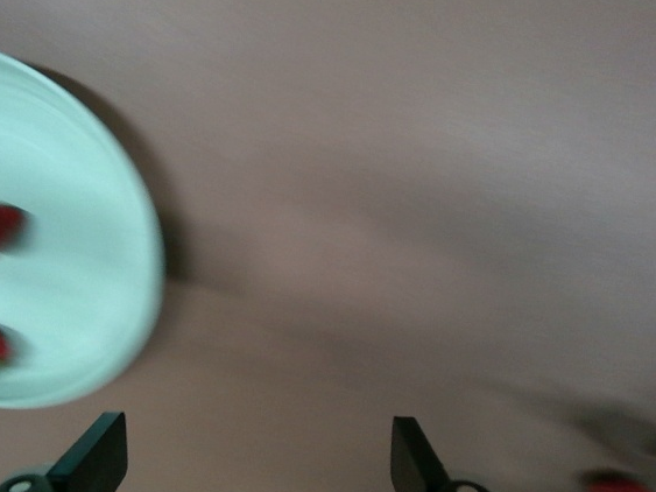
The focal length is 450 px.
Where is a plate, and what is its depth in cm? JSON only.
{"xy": [0, 134], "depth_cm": 22.9}
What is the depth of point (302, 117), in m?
0.230
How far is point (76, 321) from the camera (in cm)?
25.9
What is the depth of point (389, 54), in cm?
22.0
